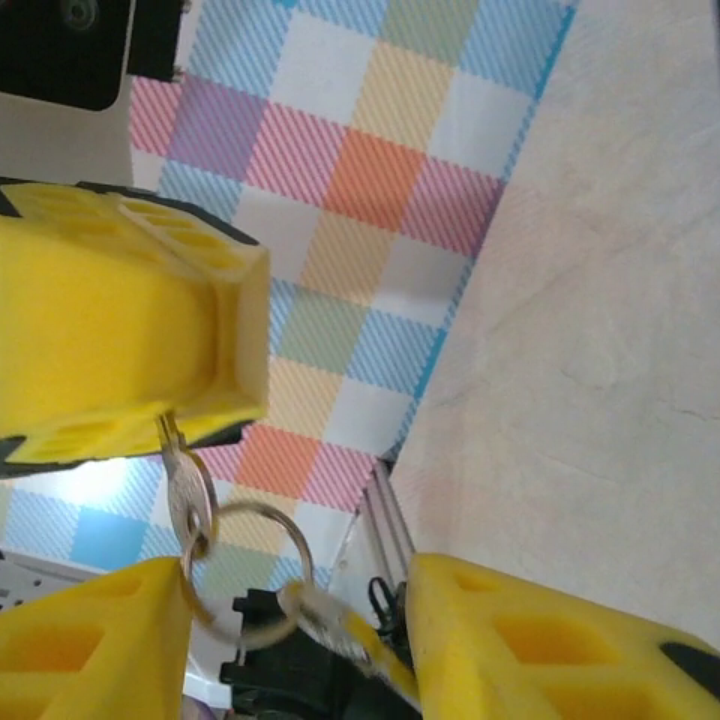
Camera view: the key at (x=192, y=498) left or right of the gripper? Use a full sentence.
To reach the key at (x=192, y=498), the hand has to go left.
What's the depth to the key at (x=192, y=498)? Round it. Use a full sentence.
Judging by eye, the key at (x=192, y=498) is 9 cm from the camera.
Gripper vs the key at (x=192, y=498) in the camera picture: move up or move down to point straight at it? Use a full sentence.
In the camera picture, the vertical way to aim at the key at (x=192, y=498) is up.
